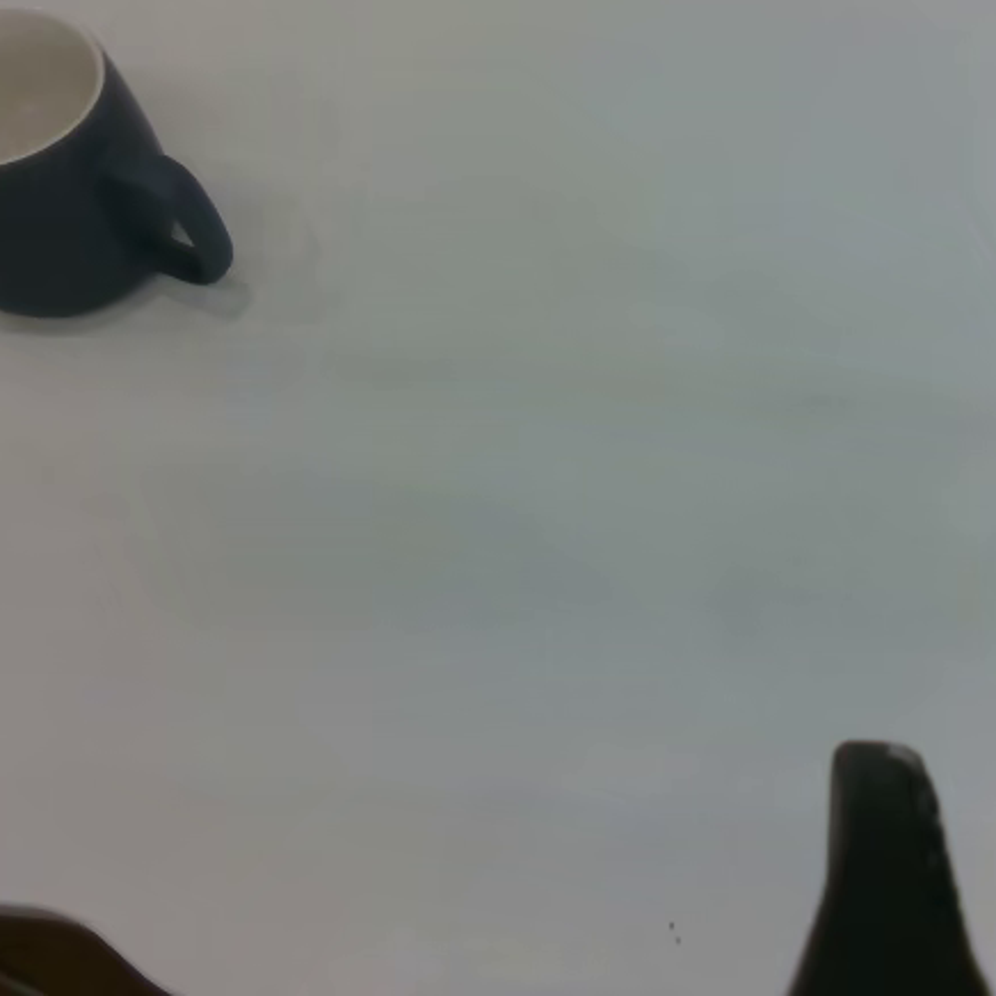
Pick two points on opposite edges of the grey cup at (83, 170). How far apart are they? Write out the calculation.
True span ≈ 11.0 cm
Edge pixels: (83, 33), (83, 314)
Apparent span = 314 − 33 = 281 px
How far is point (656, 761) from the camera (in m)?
0.476
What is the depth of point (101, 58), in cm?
49.8
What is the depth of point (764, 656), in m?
0.495
